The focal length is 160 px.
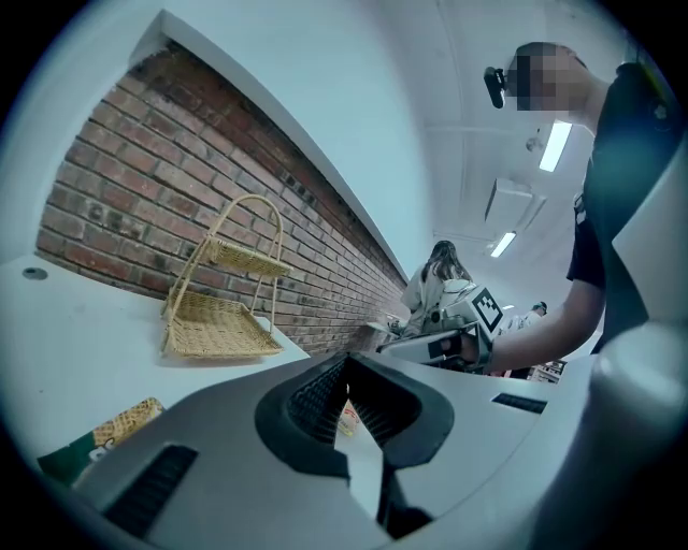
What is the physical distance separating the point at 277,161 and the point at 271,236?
306 millimetres

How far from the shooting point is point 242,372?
25.4 centimetres

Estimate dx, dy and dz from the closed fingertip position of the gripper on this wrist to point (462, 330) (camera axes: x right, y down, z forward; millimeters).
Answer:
(142, 17, 67)

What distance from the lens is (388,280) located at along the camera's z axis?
1935mm

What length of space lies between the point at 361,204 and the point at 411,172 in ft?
3.18

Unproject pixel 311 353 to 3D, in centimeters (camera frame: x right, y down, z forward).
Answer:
(-23.1, 52.9, 101.4)

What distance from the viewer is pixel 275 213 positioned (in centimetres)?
35.4

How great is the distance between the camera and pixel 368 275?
4.677 feet

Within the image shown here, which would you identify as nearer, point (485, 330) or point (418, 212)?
point (485, 330)

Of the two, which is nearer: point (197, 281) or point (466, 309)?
point (466, 309)

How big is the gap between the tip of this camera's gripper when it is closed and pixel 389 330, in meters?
1.52

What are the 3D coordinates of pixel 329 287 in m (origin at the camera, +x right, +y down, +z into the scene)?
(-0.102, 0.076, 1.013)

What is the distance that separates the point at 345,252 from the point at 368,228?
241 millimetres

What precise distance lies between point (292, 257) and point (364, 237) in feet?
2.17

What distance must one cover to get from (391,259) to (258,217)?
52.04 inches

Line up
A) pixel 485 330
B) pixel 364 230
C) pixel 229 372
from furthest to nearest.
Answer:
pixel 364 230
pixel 229 372
pixel 485 330

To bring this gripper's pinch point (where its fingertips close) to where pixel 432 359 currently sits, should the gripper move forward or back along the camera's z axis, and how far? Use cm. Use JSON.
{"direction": "forward", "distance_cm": 5.9}

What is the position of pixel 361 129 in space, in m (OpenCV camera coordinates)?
(0.080, -0.735, 0.652)

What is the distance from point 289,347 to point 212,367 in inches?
9.67

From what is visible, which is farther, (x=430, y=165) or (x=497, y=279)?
(x=497, y=279)

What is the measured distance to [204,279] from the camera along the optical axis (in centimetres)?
44.1

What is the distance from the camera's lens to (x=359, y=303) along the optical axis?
4.670 feet

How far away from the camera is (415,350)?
0.573 ft

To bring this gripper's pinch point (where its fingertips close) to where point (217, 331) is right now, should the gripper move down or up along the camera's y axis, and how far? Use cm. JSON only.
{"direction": "down", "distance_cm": 7.7}

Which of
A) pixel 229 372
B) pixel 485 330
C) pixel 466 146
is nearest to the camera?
pixel 485 330

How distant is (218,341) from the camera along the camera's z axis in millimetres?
280

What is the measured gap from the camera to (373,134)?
0.74 m
